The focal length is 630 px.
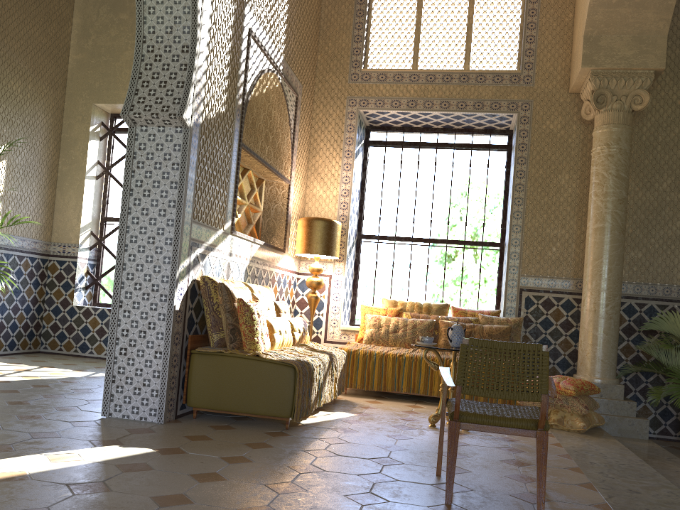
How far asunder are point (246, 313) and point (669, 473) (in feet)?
16.5

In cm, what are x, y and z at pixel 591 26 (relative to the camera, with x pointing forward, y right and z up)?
(977, 385, 348)

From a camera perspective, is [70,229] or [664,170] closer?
[664,170]

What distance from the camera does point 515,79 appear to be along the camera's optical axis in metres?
11.1

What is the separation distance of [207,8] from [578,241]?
7.00 meters

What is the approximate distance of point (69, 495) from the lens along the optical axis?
3996 mm

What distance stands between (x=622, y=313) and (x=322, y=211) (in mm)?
5441

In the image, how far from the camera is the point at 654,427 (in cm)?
1010

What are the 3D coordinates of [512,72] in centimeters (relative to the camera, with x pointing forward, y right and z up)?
(1110, 301, 318)

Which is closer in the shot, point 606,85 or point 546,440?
point 546,440

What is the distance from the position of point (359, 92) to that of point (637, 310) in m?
6.13

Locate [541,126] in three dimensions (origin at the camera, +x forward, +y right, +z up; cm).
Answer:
(1094, 347, 222)

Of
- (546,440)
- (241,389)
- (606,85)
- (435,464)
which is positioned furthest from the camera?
(606,85)

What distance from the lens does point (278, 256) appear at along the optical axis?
10.2 m

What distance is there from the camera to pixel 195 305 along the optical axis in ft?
23.4

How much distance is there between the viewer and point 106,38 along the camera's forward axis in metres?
12.7

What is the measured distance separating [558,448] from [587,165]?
5645mm

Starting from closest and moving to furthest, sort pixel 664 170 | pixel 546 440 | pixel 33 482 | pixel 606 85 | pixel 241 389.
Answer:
pixel 33 482 < pixel 546 440 < pixel 241 389 < pixel 606 85 < pixel 664 170

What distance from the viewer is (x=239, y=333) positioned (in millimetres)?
7029

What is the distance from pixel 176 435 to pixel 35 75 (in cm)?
879

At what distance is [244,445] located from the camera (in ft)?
19.0

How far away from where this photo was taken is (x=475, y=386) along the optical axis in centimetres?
450

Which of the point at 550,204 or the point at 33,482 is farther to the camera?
the point at 550,204
